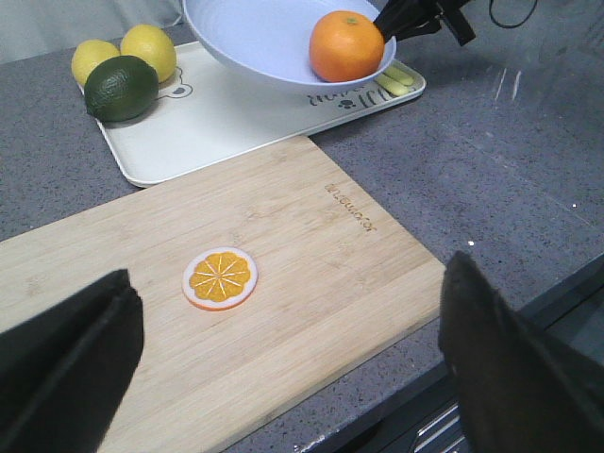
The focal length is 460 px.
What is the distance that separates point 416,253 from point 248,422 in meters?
0.18

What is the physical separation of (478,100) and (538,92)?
0.08m

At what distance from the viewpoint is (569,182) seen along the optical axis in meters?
0.45

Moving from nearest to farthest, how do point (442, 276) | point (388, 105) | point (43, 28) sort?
point (442, 276) < point (388, 105) < point (43, 28)

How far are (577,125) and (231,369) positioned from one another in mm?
449

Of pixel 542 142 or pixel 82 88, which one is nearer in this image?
pixel 542 142

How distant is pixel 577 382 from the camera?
0.07 meters

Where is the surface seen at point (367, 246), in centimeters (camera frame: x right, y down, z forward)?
(5.4, 3.4, 38.2)

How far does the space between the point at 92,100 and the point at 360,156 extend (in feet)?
0.95

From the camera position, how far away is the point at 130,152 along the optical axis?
1.609 feet

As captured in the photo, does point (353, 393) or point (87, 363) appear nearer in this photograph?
point (87, 363)

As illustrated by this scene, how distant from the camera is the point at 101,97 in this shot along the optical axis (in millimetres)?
492

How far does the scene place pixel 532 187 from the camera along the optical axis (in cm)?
44.2

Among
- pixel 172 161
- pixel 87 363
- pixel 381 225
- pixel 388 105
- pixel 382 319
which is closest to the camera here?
pixel 87 363

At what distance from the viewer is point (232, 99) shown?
22.22 inches

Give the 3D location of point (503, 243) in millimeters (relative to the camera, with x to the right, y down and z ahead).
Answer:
(170, 32, 395)

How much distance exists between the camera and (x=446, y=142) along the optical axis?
49.5 cm

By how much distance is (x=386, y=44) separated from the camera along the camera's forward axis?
518 millimetres

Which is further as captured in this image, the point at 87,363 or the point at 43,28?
the point at 43,28

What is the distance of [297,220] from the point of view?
40.5cm

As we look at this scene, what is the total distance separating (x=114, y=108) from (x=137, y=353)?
0.45m

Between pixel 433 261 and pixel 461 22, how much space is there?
0.940ft

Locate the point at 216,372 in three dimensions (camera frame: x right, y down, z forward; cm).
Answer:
(-5.7, 10.9, 30.6)
